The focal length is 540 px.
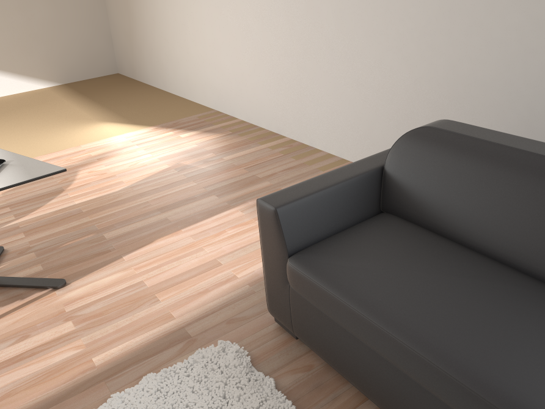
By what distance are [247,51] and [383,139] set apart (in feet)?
6.02

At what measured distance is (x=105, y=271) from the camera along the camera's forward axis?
315 centimetres

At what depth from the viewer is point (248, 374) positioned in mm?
2311

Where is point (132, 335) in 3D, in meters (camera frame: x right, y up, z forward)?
(-0.66, -0.61, 2.64)

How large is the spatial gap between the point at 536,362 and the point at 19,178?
2332 millimetres

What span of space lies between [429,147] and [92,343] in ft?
5.86

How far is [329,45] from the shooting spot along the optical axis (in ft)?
13.2

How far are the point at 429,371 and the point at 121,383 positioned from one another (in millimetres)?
1309

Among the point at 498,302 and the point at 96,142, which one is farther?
the point at 96,142

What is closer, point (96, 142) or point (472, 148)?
point (472, 148)

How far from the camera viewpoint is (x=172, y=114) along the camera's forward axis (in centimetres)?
597

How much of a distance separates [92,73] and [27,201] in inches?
181

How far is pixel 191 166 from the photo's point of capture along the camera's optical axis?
4493 millimetres

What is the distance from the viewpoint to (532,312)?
71.4 inches

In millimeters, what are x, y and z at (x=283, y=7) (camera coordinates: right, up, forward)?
(92, 1653, 4348)

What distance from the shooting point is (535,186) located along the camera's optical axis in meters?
1.98

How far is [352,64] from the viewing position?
390cm

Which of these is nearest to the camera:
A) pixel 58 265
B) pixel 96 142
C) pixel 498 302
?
pixel 498 302

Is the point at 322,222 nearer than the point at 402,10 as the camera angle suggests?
Yes

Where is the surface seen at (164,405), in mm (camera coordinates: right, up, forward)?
(-418, -764, 2199)

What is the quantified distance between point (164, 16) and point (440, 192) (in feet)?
16.5

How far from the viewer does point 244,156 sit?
181 inches

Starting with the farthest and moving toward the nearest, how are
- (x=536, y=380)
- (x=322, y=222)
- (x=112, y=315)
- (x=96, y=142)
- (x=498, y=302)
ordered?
(x=96, y=142)
(x=112, y=315)
(x=322, y=222)
(x=498, y=302)
(x=536, y=380)
